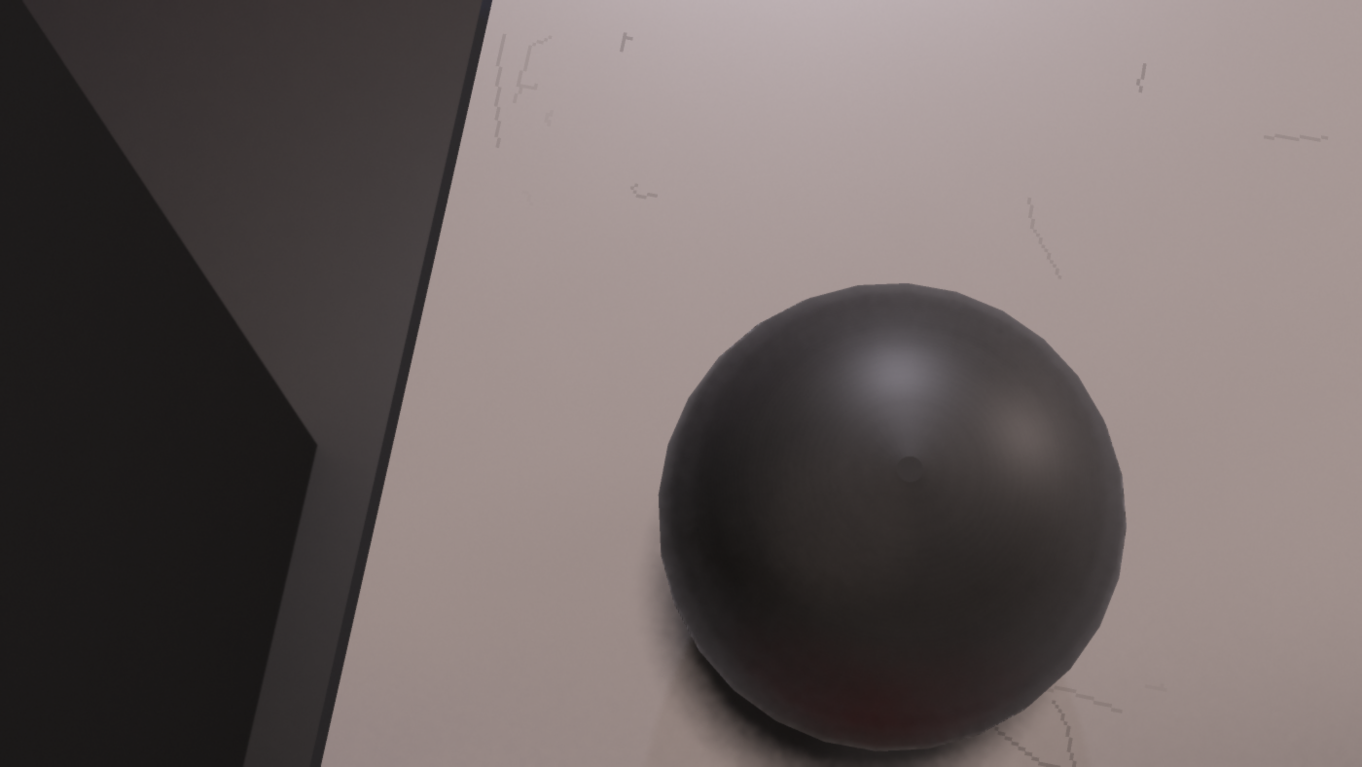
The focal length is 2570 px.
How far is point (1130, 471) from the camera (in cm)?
40.4
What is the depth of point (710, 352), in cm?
40.9
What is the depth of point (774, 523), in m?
0.340
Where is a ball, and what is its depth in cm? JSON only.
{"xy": [891, 517], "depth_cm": 33.5}
